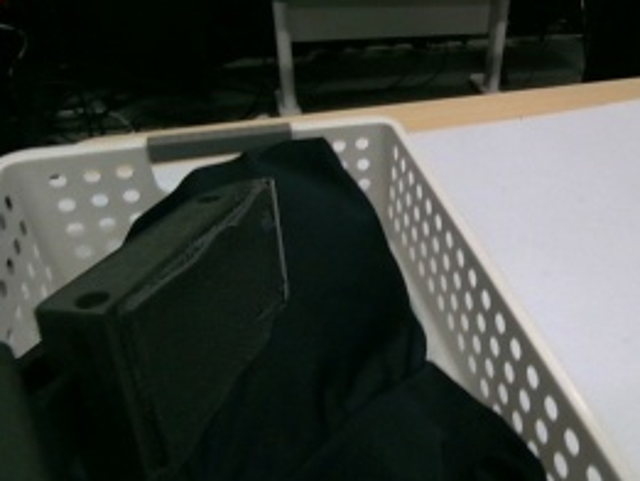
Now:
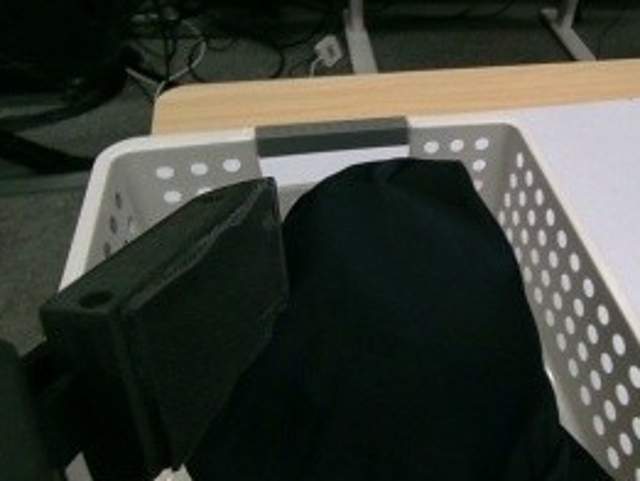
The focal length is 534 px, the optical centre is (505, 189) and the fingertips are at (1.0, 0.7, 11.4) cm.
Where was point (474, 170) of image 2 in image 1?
[359, 169]
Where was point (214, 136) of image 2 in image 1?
[106, 144]
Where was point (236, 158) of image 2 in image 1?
[129, 165]
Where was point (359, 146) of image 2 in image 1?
[246, 150]
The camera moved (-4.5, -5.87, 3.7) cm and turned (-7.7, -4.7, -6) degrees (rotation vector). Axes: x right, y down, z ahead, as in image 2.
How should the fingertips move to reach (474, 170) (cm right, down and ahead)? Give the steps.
In image 1: (359, 169)
Lens distortion: small
Without the rotation = (359, 169) rotated by (7.7, 4.7, 6) degrees = (410, 85)
Parallax in y = 85 - 170 = -85 px
Pixels from centre = 85 - 189 = -104 px
Depth = (focal length × move down - pixels from centre × move ahead) / parallax = (534 × (-5.87) - (-104) × 3.7) / (-85) = (-3134.58 - (-384.8)) / (-85) = -2749.78 / (-85) = 32.4 cm
Right of the camera = (x - centre x) × depth / focal length = (474 - 505) × 32.4 / 534 = -1.9 cm
Down from the camera = (y - centre y) × depth / focal length = (170 - 189) × 32.4 / 534 = -1.2 cm
Offset = (right, down, depth) - fingertips = (-1.9, -1.2, 32.4) - (1.0, 0.7, 11.4) = (-2.9, -1.9, 21.0) cm
Between the fingers? no
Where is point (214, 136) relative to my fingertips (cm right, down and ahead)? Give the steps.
In image 1: (106, 144)
Lens distortion: small
Without the rotation = (106, 144) rotated by (7.7, 4.7, 6) degrees = (172, 37)
Parallax in y = 37 - 136 = -99 px
Pixels from centre = 37 - 189 = -152 px
Depth = (focal length × move down - pixels from centre × move ahead) / parallax = (534 × (-5.87) - (-152) × 3.7) / (-99) = (-3134.58 - (-562.4)) / (-99) = -2572.18 / (-99) = 26.0 cm
Right of the camera = (x - centre x) × depth / focal length = (214 - 505) × 26.0 / 534 = -14.2 cm
Down from the camera = (y - centre y) × depth / focal length = (136 - 189) × 26.0 / 534 = -2.6 cm
Offset = (right, down, depth) - fingertips = (-14.2, -2.6, 26.0) - (1.0, 0.7, 11.4) = (-15.2, -3.3, 14.6) cm
Between the fingers? no
